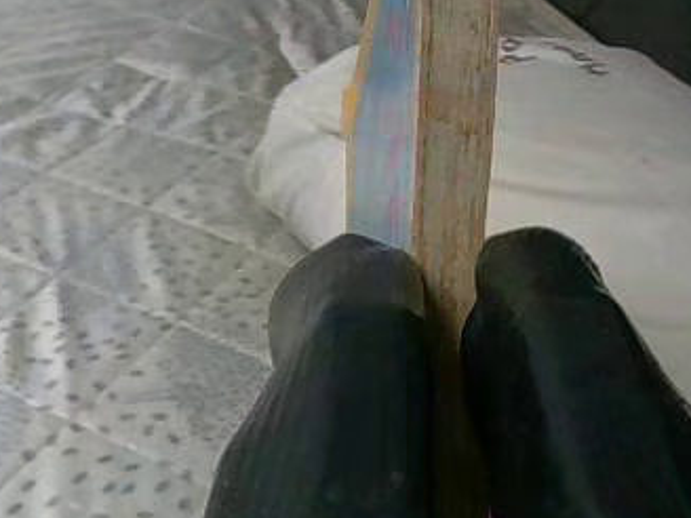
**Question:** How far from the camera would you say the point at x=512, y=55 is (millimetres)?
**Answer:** 586 mm

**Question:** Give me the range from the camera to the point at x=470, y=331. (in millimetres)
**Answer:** 89 mm

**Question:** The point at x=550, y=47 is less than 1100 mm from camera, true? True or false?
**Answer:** true

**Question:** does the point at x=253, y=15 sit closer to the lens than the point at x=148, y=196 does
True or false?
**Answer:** false

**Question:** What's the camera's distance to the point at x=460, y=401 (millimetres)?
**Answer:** 92 mm

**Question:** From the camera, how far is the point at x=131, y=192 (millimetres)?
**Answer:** 676 mm

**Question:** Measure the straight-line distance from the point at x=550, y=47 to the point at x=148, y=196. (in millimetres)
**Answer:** 325 mm

